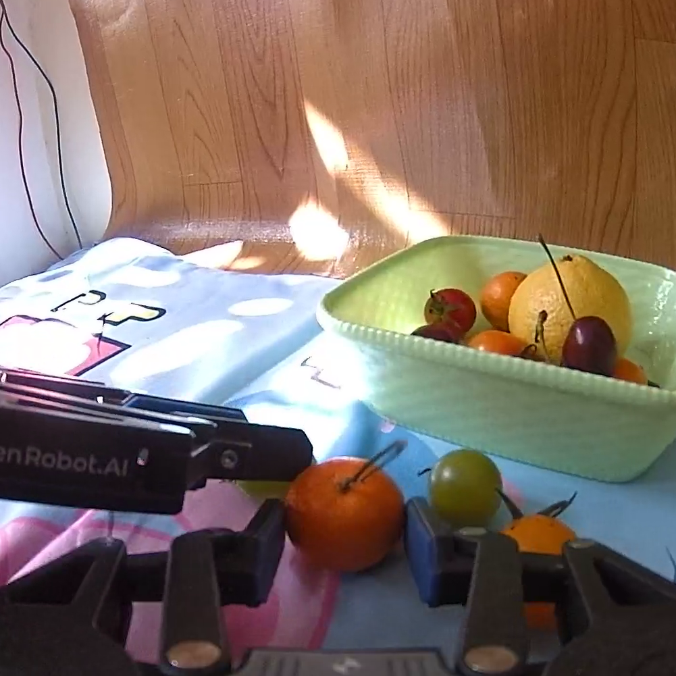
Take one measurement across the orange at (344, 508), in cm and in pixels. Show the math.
Physical size ≈ 3.4 cm
Endpoints: (344, 457), (344, 570)
Apparent size = 570 - 457 = 113 px
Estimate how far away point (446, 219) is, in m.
0.383
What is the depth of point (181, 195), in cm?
52.0
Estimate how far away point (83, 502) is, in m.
0.095
